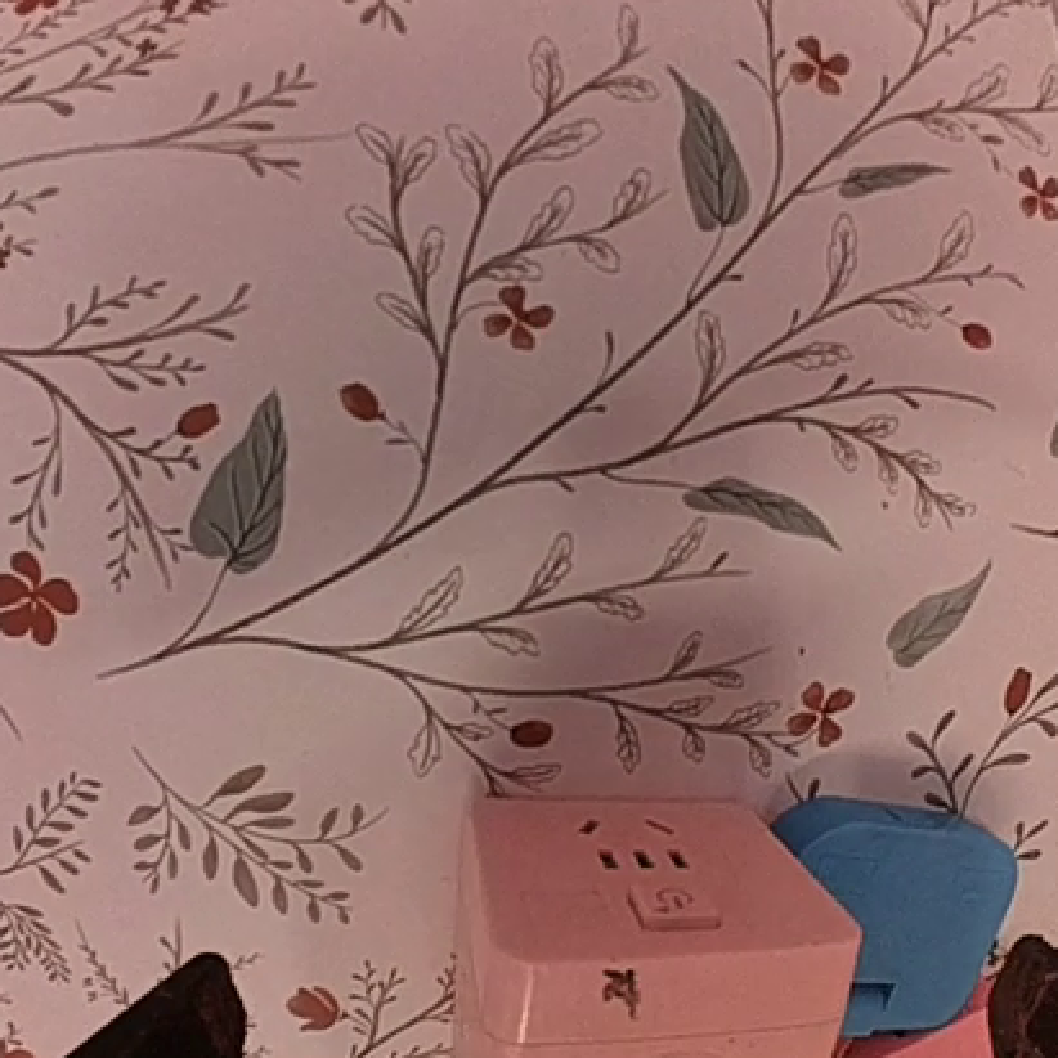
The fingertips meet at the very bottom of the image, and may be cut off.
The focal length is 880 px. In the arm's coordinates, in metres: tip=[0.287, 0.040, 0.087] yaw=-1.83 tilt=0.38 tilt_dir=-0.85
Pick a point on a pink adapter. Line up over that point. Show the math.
Pink adapter: at (657, 966)
Spot straight below the gripper: (529, 783)
Offset right in the picture ≈ 0.010 m
Offset up in the picture ≈ -0.009 m
Picture right, in the arm's axes = (cos(yaw), sin(yaw)) = (cos(-1.83), sin(-1.83)) = (-0.256, -0.967)
Picture up, in the arm's axes = (-sin(yaw), cos(yaw)) = (0.967, -0.256)
Move = offset right × picture right + offset up × picture up = 0.010 × (-0.256, -0.967) + (-0.009) × (0.967, -0.256) = (-0.011, -0.007) m
Goal = tip + move = (0.287, 0.040) + (-0.011, -0.007) = (0.276, 0.033) m
Length of the move = √((-0.011)² + (-0.007)²) = 0.013 m
Lined up before moving (within 0.02 m)? 0.013 < 0.02, so yes
